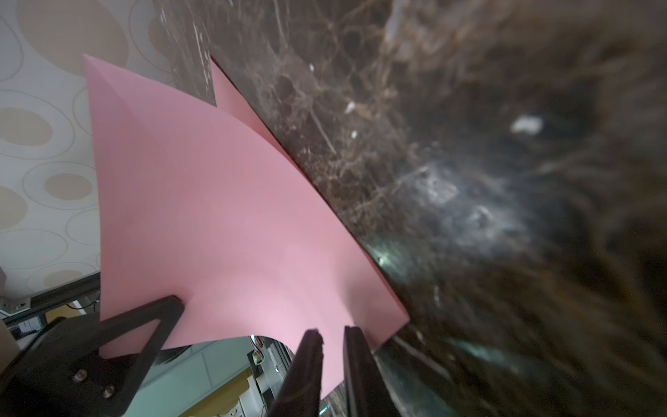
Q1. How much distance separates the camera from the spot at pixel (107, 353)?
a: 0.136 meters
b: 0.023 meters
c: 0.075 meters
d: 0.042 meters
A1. a: 0.136 meters

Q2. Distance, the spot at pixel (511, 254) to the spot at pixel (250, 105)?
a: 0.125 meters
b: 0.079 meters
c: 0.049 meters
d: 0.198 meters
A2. a: 0.125 meters

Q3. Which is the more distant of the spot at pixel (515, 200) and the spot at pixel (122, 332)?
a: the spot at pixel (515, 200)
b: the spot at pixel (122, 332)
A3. b: the spot at pixel (122, 332)

